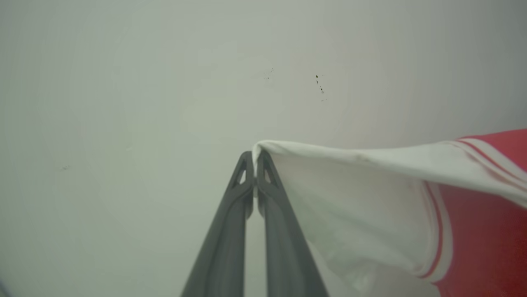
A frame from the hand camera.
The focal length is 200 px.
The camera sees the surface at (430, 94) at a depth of 14.4 in.
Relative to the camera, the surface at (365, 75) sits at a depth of 15.2 in.
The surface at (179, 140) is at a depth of 16.4 in.
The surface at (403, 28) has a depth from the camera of 16.1 in.
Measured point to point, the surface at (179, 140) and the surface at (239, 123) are 5.1 in apart.
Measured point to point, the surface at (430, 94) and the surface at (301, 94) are 9.5 in apart.
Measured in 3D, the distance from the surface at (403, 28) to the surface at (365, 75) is 5.8 in.
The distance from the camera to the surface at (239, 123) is 16.6 in.
